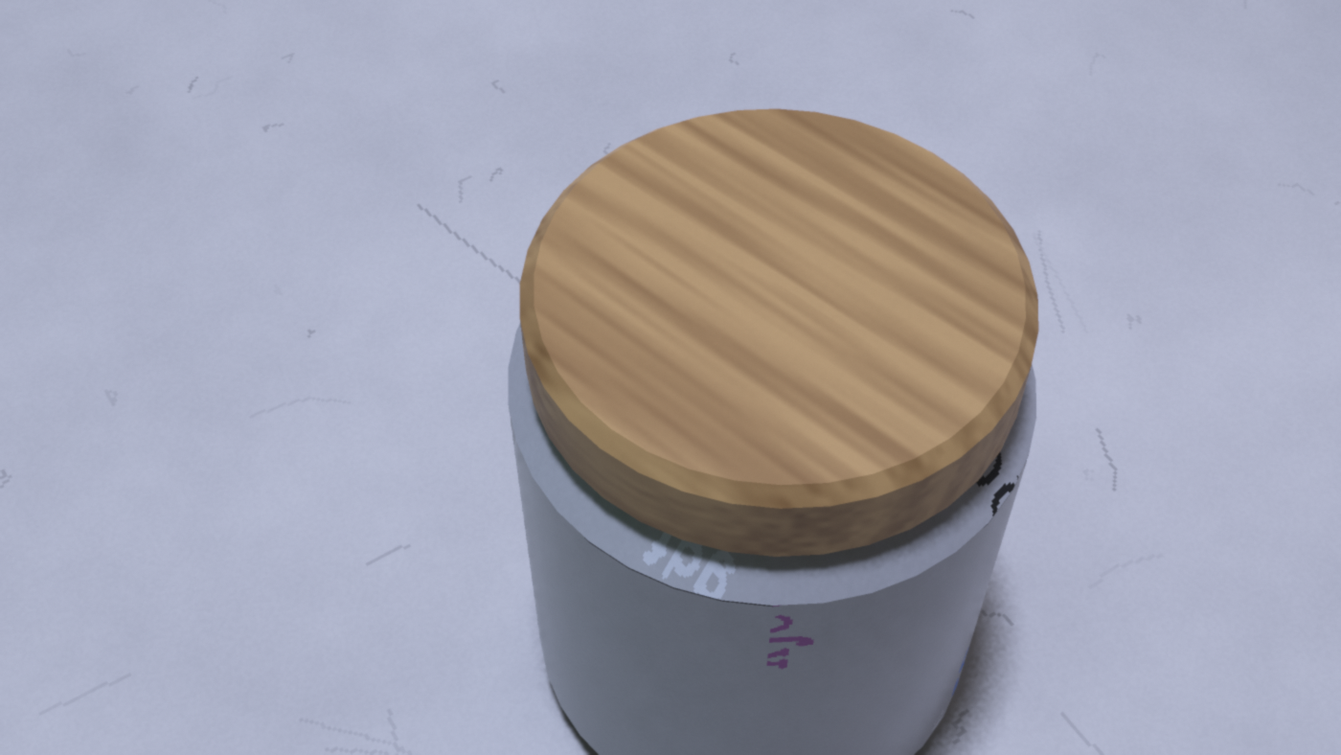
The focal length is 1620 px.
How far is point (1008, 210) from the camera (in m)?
0.347
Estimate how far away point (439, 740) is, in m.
0.273
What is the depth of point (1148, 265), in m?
0.337
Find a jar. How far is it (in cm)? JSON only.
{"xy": [768, 434], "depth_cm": 19.5}
